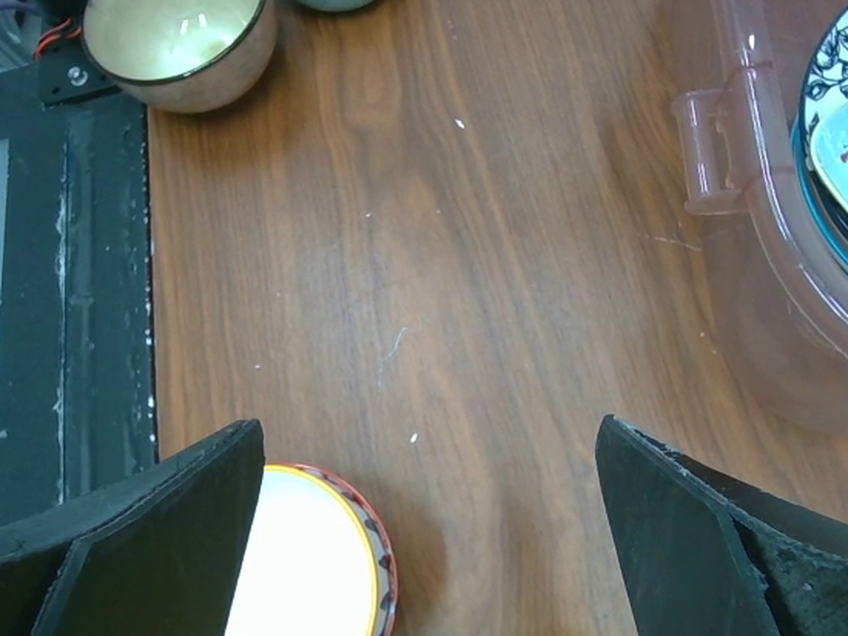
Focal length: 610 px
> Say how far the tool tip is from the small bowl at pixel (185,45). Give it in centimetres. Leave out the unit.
42.3
